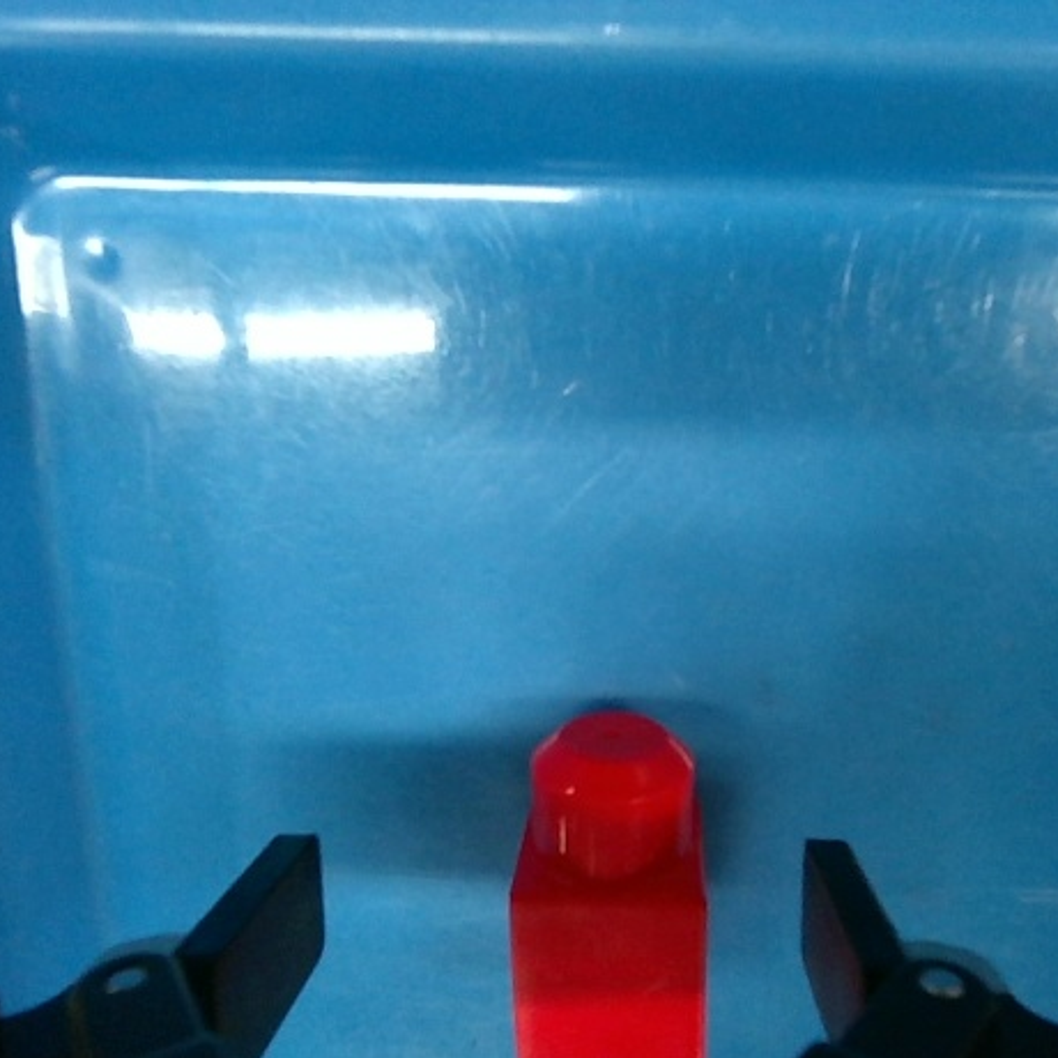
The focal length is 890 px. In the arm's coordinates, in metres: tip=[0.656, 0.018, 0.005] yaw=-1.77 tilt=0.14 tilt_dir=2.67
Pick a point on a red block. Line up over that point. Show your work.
Red block: pixel (610, 967)
Where the gripper would land: (560, 898)
Offset right in the picture ≈ 0.011 m
Offset up in the picture ≈ 0.006 m, ignoring height (the point only appears below the landing spot because of the viewpoint)
Picture right, in the arm's axes = (cos(yaw), sin(yaw)) = (cos(-1.77), sin(-1.77)) = (-0.198, -0.980)
Picture up, in the arm's axes = (-sin(yaw), cos(yaw)) = (0.980, -0.198)
Move = offset right * picture right + offset up * picture up = 0.011 * (-0.198, -0.980) + 0.006 * (0.980, -0.198) = (0.004, -0.012) m
Target = tip + move = (0.656, 0.018) + (0.004, -0.012) = (0.660, 0.006) m
Distance to move = sqrt(0.004^2 + (-0.012)^2) = 0.013 m
Lined up before moving (within 0.02 m)? 0.013 < 0.02, so yes
